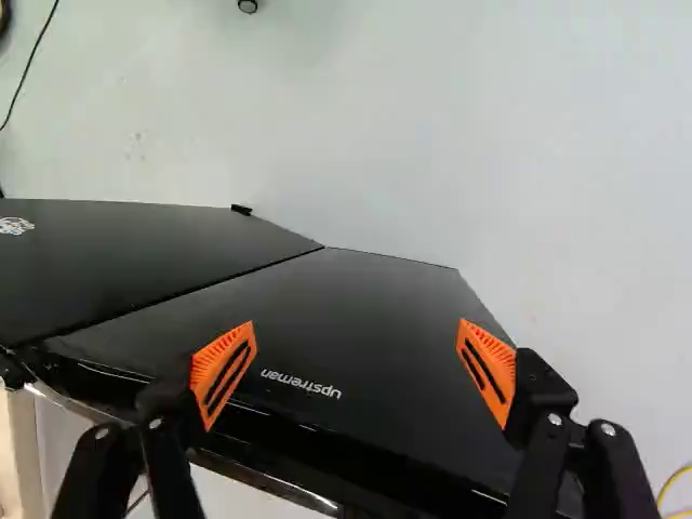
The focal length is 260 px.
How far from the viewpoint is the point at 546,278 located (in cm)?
81.2

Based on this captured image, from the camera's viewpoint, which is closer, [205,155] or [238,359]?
[238,359]

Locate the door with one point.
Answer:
(358, 314)

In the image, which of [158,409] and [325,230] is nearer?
[158,409]

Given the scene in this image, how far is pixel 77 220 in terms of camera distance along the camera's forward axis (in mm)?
438

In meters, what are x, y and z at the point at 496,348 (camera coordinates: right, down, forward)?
(0.077, 0.043, 0.141)

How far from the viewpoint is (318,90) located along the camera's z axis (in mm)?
868

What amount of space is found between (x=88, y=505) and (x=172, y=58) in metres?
1.407

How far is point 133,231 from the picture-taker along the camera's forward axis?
0.480 m

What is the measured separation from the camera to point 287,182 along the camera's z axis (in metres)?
0.956

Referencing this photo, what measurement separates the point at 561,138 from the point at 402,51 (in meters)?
0.546

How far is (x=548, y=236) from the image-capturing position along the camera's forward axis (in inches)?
31.15

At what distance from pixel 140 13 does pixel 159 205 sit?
0.949m

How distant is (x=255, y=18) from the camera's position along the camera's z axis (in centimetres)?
87.0

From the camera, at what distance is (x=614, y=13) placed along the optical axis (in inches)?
25.79

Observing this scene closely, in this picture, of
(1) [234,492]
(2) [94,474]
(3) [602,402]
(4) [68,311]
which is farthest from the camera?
(1) [234,492]

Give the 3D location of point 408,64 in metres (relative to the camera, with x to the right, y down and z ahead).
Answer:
(0.164, -0.640, 0.793)

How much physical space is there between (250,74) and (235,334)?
1.100 m
